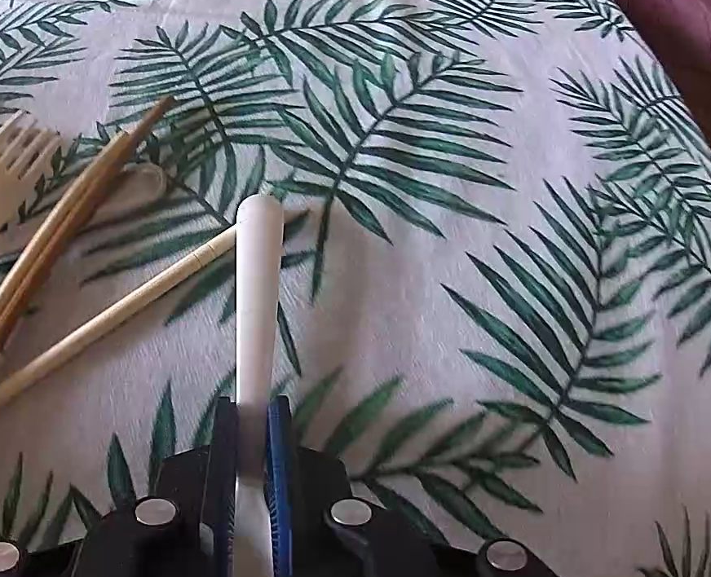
<question>So how far away from us is the spot at [617, 253] in this picture? (in millimeters) Number only.</question>
<answer>172</answer>
<question>how far away is the spot at [244, 126] from the camera in this shot
(in millimeters) Number only.</question>
<answer>180</answer>
<question>Range to the spot at [408, 501]? (in millimeters) Number only.</question>
<answer>122</answer>
<question>i need the depth for the spot at [247, 115]
(in millimeters) Number only.</question>
<answer>183</answer>
<question>Using depth, how far is the spot at [554, 84] from the spot at [399, 113]? (in millimeters) Number only.</question>
<answer>92</answer>
<question>Work out how far the spot at [554, 84] is from the camera's viewpoint. (in millimeters) Number only.</question>
<answer>220</answer>
